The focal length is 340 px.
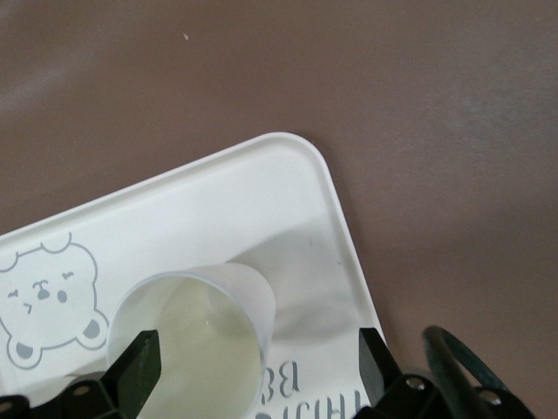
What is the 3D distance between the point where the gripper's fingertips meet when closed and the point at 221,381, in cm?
5.2

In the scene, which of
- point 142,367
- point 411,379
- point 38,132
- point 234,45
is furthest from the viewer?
point 38,132

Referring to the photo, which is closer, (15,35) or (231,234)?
(231,234)

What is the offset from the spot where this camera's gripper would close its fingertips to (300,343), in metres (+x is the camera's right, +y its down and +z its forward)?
(0.024, 0.030, 0.064)

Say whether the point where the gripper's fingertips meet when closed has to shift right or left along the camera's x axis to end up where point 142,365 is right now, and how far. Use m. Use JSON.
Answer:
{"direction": "left", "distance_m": 0.043}

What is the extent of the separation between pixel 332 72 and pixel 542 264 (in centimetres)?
17.7

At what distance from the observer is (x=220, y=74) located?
0.769 feet

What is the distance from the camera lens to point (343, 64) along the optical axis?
0.722ft

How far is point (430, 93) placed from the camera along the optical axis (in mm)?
211

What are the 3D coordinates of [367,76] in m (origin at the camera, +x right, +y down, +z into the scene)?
(0.056, -0.087, 0.218)

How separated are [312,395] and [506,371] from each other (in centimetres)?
12.3

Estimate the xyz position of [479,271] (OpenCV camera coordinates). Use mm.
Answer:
(124, 38, 209)

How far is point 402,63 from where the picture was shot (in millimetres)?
214

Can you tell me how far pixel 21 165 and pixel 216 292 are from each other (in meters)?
0.189

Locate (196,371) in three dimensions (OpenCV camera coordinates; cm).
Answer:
(-4.9, 9.4, 19.6)

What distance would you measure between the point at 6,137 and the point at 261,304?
0.805ft

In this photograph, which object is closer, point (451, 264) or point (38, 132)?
point (451, 264)

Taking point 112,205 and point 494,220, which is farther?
point 112,205

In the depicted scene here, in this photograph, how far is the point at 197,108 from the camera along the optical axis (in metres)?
0.238

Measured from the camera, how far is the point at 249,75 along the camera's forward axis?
23.1 cm

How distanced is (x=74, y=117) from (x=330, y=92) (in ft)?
0.633

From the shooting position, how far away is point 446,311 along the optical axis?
0.214 meters

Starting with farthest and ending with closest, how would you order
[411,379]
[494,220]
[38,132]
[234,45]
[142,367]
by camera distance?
[38,132] > [234,45] > [494,220] > [142,367] > [411,379]

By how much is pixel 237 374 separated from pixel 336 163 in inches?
5.66

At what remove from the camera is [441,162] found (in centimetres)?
21.2

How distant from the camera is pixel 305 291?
0.741ft

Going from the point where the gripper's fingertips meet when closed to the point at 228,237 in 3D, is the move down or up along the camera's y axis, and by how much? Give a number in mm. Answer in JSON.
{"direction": "up", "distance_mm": 41}
